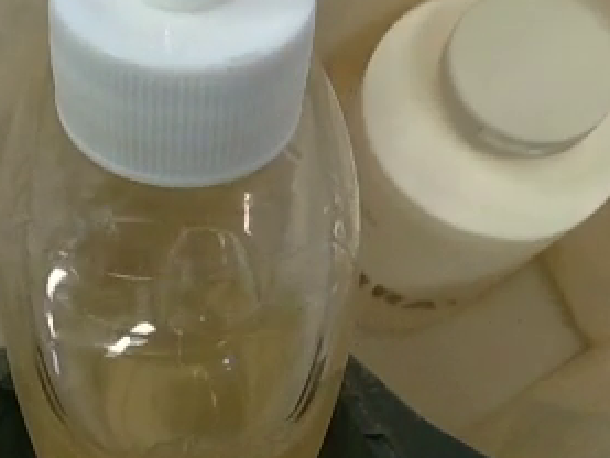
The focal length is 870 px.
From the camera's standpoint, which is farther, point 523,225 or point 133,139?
point 523,225

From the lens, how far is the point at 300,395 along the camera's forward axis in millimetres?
113

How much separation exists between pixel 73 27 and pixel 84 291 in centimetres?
3.3

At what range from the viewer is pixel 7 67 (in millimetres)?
159

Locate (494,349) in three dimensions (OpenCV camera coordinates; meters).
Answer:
(0.071, 0.046, 0.336)

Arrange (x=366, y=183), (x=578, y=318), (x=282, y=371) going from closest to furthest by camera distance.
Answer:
(x=282, y=371), (x=366, y=183), (x=578, y=318)

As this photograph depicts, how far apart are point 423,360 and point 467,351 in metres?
0.017

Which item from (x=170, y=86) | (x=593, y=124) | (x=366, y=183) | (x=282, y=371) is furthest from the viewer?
(x=366, y=183)

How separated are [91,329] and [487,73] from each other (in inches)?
5.14

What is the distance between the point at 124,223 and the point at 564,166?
0.452ft

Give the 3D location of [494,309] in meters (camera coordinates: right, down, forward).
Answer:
(0.072, 0.031, 0.341)

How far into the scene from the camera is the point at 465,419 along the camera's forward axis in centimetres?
32.7

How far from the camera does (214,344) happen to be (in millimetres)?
108

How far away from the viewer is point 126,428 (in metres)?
0.108

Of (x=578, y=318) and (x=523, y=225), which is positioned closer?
(x=523, y=225)

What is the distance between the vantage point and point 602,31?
211 mm

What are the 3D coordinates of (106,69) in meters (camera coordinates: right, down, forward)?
(-0.020, -0.016, 0.087)

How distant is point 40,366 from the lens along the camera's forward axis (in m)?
0.105

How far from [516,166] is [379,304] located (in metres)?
0.096

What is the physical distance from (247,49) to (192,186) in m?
0.018

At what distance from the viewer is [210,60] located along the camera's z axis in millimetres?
87

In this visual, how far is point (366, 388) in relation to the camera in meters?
0.124
